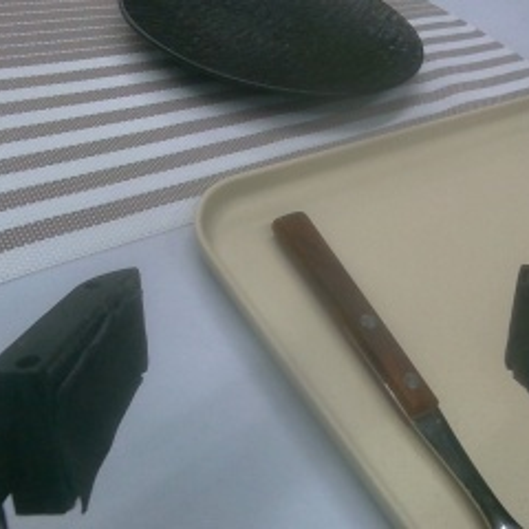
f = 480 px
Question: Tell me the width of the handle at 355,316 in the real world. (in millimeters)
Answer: 15 millimeters

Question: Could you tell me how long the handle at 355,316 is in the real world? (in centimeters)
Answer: 9.8 centimeters

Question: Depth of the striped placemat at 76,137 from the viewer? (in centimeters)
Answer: 23.8 centimeters

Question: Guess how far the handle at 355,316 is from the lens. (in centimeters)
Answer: 18.5 centimeters

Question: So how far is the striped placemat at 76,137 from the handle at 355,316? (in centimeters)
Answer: 16.5 centimeters

